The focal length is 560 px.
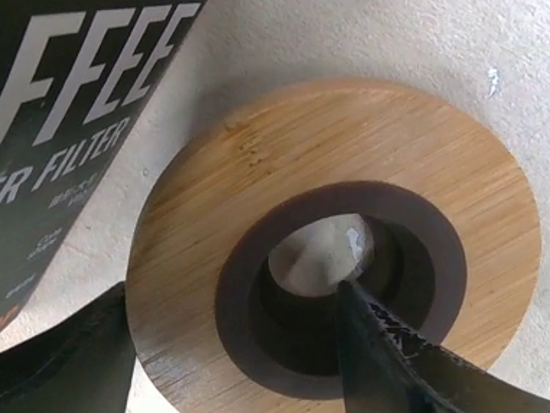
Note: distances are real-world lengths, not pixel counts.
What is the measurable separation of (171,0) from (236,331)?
0.073 metres

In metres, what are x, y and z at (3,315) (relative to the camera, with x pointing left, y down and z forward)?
(0.079, 0.032, 0.162)

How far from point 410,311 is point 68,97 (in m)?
0.093

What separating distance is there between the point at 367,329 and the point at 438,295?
0.030m

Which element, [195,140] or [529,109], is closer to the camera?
[195,140]

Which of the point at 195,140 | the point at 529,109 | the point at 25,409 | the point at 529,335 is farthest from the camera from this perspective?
the point at 529,335

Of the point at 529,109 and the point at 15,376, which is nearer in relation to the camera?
the point at 15,376

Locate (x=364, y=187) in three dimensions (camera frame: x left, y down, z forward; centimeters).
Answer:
(-1.9, -0.4, 11.9)

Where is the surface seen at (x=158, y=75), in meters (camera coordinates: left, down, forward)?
(0.028, -0.032, 0.135)

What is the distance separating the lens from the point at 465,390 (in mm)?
79

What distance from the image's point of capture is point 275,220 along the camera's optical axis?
12.0 centimetres

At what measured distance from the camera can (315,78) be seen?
14.2 centimetres

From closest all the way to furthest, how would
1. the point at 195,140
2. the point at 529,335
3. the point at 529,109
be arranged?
1. the point at 195,140
2. the point at 529,109
3. the point at 529,335

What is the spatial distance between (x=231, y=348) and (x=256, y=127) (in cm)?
5.3

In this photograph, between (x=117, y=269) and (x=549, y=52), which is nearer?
(x=549, y=52)

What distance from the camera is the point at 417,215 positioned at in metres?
0.124

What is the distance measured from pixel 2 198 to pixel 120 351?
4.3 cm

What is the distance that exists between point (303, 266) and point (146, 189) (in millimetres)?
50

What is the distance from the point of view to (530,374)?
0.553 ft

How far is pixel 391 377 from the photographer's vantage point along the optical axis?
89mm

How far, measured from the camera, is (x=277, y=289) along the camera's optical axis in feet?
0.523

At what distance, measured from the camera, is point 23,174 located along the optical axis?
10.2 centimetres

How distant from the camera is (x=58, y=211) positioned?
0.139 metres
